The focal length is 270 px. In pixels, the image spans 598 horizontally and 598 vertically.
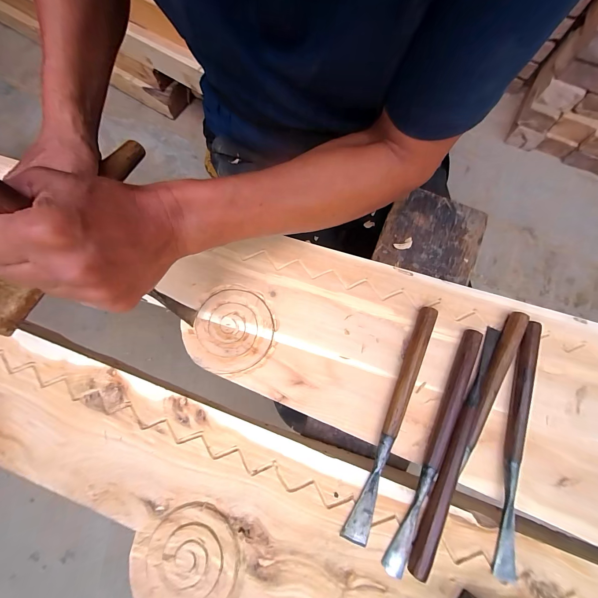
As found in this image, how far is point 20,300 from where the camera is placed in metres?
0.259

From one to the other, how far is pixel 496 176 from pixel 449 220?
3.076ft

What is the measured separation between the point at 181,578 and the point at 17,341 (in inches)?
12.30

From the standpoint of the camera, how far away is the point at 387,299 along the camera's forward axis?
332mm

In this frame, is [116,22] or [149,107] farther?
[149,107]

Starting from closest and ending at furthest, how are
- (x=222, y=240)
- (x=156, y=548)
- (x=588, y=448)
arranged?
(x=222, y=240)
(x=156, y=548)
(x=588, y=448)

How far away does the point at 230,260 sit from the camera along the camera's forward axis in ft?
1.106

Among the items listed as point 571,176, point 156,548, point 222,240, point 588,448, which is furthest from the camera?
point 571,176

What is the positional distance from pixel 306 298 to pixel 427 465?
219 millimetres

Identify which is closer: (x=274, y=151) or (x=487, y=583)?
(x=487, y=583)

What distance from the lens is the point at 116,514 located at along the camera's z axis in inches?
10.84

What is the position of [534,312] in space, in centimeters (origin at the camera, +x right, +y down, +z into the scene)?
(28.4, 1.6, 32.8)

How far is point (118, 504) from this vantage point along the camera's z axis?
0.279 metres

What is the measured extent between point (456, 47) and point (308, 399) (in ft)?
1.038

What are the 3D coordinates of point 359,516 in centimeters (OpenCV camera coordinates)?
(6.1, 21.9, 27.4)

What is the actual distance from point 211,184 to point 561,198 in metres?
1.363

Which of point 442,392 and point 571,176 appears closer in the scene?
point 442,392

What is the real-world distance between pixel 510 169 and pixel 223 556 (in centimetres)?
145.0

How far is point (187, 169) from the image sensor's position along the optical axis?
1.039 meters

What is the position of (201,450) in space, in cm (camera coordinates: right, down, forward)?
(-10.4, 16.2, 29.1)

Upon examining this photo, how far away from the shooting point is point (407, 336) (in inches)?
12.64

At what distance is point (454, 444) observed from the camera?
28.4cm

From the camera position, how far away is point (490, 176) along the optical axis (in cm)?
108.4
